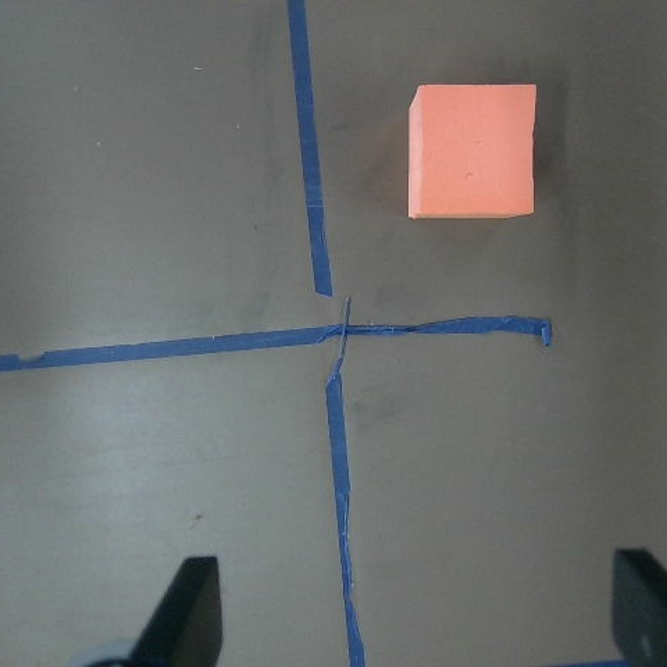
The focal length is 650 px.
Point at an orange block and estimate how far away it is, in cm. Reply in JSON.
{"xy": [470, 159], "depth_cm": 32.1}
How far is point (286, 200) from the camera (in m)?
0.381
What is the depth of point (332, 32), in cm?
36.7
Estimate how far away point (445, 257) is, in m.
0.387
